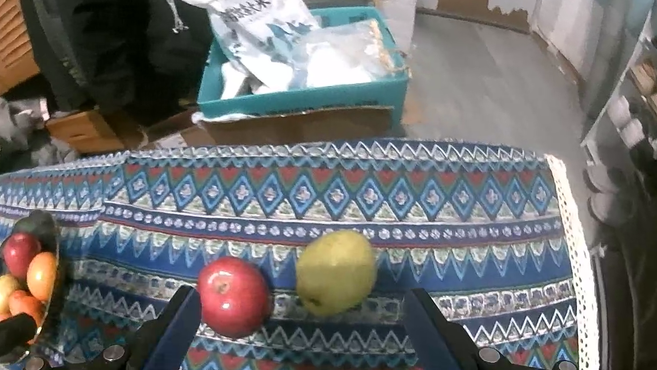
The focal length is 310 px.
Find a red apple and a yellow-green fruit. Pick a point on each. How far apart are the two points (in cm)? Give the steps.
Red apple: pixel (233, 297), depth ≈ 24.5 cm
Yellow-green fruit: pixel (337, 272), depth ≈ 24.4 cm
Difference across the image ≈ 8.9 cm
Depth difference = 24.5 - 24.4 = 0.1 cm
Distance = √(difference across the image² + depth difference²) = √(8.9² + 0.1²) = 8.9 cm
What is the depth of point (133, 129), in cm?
90.2
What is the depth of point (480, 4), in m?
1.087
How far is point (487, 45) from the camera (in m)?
1.067
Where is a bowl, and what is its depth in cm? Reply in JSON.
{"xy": [49, 229], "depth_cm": 34.3}
